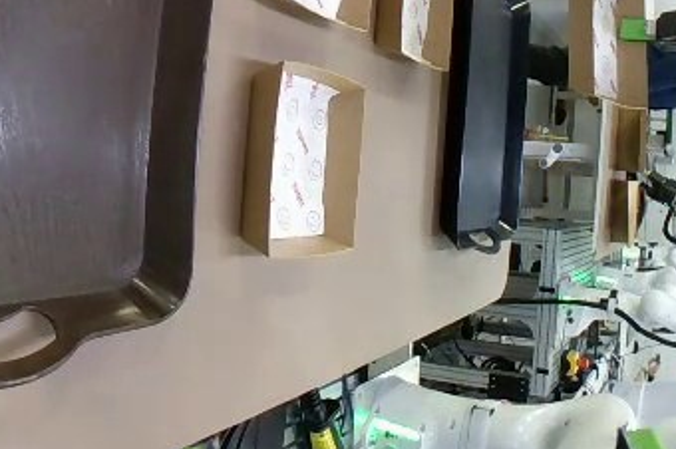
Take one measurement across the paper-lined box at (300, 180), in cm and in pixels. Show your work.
Physical size ≈ 15.7 cm
Opposite edges: (295, 256), (310, 66)
Size in the image = √((310 - 295)² + (256 - 66)²) = 191 px
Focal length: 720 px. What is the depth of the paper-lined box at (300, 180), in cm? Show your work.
Distance = focal length × physical size / size in the image = 720 × 15.7 / 191 = 59.2 cm
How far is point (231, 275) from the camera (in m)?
0.51
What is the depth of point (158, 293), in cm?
41.6
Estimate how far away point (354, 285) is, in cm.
70.7
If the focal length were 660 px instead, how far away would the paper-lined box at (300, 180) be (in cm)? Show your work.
Distance = focal length × physical size / size in the image = 660 × 15.7 / 191 = 54.3 cm
